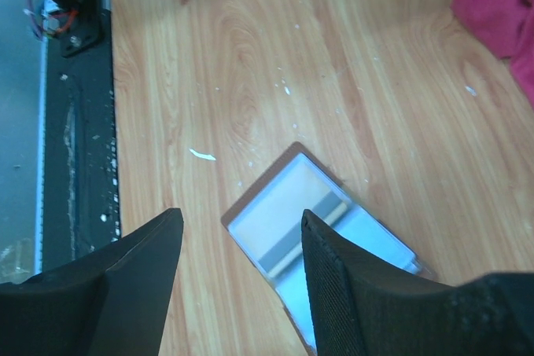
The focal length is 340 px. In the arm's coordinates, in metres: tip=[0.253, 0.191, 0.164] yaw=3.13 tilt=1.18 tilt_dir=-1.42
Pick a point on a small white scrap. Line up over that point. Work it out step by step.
Small white scrap: pixel (202, 155)
Where the gripper would land: (308, 243)
Offset right in the image: about -0.106 m
Offset up in the image: about 0.092 m
Image right, in the arm's axes = (cos(yaw), sin(yaw)) = (cos(3.13), sin(3.13)) = (-1.000, 0.012)
Image up, in the arm's axes = (-sin(yaw), cos(yaw)) = (-0.012, -1.000)
Move = offset right * image right + offset up * image up = -0.106 * (-1.000, 0.012) + 0.092 * (-0.012, -1.000) = (0.105, -0.093) m
Target = tip + move = (0.253, 0.191) + (0.105, -0.093) = (0.358, 0.098) m
Distance to move = sqrt(0.105^2 + (-0.093)^2) = 0.140 m
Lined up to begin with (within 0.02 m)? 0.140 >= 0.02, so no
